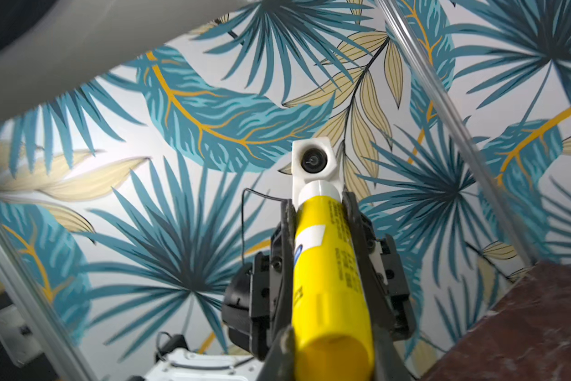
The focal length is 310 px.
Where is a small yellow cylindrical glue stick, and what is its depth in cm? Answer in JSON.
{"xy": [330, 311], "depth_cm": 8.8}
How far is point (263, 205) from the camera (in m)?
0.727
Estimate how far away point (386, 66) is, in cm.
82.8
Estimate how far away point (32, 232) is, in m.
0.618
